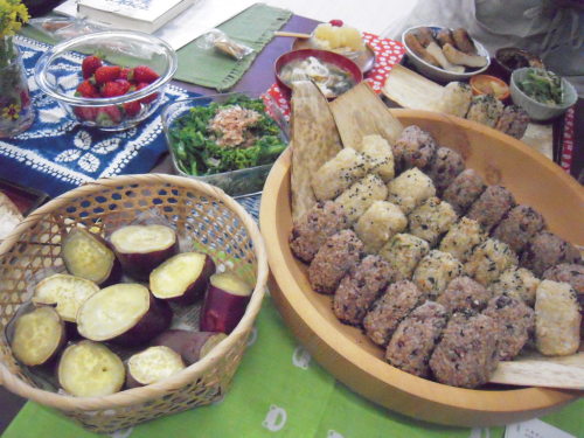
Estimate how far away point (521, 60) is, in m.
0.768
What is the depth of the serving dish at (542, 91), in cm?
72.9
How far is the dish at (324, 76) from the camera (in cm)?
69.9
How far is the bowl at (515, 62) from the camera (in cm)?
79.0
